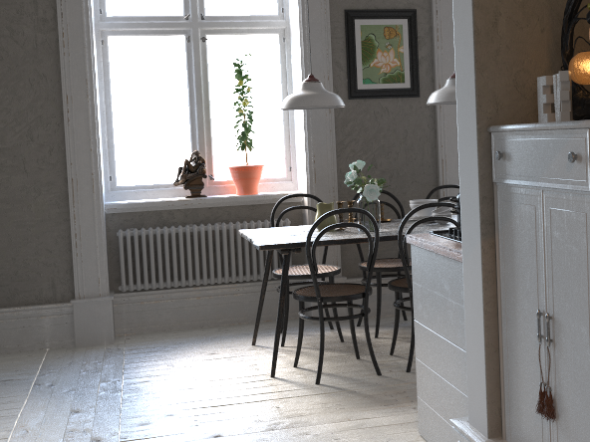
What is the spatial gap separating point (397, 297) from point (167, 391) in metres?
1.37

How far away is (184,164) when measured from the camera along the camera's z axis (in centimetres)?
616

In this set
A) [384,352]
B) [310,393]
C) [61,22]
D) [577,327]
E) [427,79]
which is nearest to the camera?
[577,327]

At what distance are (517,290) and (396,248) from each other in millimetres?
3618

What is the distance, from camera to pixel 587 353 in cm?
222

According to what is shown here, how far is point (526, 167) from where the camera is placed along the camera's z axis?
2478mm

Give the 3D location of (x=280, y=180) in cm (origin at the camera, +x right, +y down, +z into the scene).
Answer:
(-10, -29, 645)

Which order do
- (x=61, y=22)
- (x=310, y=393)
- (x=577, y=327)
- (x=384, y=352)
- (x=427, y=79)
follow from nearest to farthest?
(x=577, y=327)
(x=310, y=393)
(x=384, y=352)
(x=61, y=22)
(x=427, y=79)

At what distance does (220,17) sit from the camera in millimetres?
6283

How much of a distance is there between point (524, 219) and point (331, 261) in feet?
11.9

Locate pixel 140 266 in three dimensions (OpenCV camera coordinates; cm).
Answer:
(-105, 31, 615)

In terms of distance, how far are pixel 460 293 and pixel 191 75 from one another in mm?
3657

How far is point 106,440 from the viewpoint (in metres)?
3.97

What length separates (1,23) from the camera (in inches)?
223

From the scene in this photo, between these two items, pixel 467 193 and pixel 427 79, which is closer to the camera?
pixel 467 193

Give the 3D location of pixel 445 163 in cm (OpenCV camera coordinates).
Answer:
(108, -41, 622)

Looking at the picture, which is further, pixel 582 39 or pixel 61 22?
pixel 61 22

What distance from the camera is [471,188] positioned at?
2.81m

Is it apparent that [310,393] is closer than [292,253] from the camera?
Yes

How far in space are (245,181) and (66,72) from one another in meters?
1.38

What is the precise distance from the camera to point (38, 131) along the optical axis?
227 inches

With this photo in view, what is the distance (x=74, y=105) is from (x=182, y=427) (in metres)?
2.54

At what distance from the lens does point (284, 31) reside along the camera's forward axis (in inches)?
251
